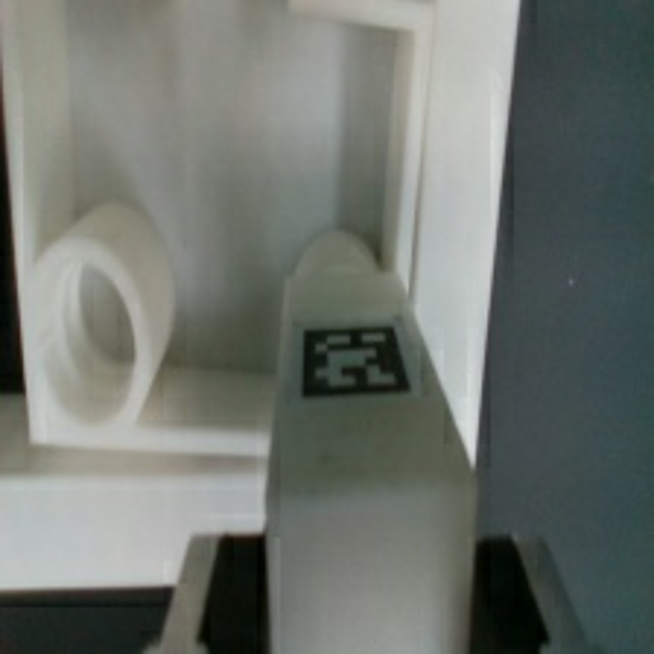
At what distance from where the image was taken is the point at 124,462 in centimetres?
12.9

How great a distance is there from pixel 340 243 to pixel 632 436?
0.390 ft

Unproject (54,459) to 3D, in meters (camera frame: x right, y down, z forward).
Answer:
(-0.077, 0.022, 0.129)

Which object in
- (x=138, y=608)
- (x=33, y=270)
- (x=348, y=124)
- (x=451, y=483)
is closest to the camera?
(x=451, y=483)

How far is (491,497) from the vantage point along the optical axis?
0.17 m

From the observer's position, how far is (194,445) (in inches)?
5.14

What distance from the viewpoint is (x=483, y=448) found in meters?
0.17

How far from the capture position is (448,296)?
0.409ft

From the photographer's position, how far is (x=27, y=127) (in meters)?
0.11

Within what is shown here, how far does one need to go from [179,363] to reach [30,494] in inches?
1.78

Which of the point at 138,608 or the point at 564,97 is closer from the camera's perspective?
the point at 564,97

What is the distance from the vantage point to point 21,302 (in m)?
0.12

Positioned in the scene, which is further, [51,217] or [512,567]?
[51,217]

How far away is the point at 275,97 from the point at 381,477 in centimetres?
9.2

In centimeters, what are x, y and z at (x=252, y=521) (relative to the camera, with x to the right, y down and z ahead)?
(-2.3, 3.2, 13.3)

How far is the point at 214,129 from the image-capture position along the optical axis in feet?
0.46

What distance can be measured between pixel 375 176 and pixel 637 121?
0.09 metres

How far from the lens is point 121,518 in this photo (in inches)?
5.11

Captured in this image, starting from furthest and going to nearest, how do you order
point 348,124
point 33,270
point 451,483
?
point 348,124
point 33,270
point 451,483

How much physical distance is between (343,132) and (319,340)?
0.06 m

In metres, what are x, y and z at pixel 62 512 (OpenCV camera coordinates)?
(-0.075, 0.030, 0.128)

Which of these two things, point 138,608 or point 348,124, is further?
point 138,608
